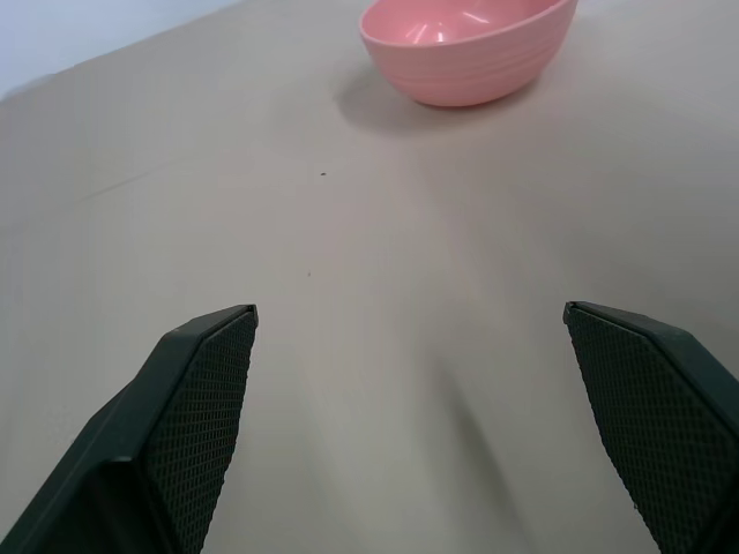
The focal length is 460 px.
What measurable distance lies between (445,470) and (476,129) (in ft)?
0.669

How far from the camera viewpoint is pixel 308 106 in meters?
0.364

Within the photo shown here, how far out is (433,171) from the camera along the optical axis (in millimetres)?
261

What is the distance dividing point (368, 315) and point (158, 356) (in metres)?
0.134

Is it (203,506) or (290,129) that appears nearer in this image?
(203,506)

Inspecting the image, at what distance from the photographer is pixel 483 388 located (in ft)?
0.538

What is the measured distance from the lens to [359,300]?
0.208 m

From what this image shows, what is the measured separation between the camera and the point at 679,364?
0.067 metres

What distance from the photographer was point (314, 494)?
0.489 feet

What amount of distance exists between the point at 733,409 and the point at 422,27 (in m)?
0.363

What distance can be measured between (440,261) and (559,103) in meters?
0.141

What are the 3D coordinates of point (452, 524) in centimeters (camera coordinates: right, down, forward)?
(2.5, 7.5, 13.6)

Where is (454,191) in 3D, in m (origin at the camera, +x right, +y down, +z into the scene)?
(0.045, -0.047, 0.244)

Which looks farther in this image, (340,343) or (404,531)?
(340,343)

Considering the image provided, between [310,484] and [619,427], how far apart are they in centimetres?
10.5

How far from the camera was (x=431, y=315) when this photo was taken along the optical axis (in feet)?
0.632

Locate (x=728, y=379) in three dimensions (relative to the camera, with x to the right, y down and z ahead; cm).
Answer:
(5.1, 1.5, 6.4)

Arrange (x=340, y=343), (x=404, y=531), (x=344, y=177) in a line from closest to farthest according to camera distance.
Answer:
(x=404, y=531)
(x=340, y=343)
(x=344, y=177)

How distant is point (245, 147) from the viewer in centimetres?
34.5

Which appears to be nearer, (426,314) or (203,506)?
(203,506)

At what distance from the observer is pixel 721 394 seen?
0.062 meters

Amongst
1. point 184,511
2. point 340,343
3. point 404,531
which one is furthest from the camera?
point 340,343

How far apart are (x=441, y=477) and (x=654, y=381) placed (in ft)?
0.305
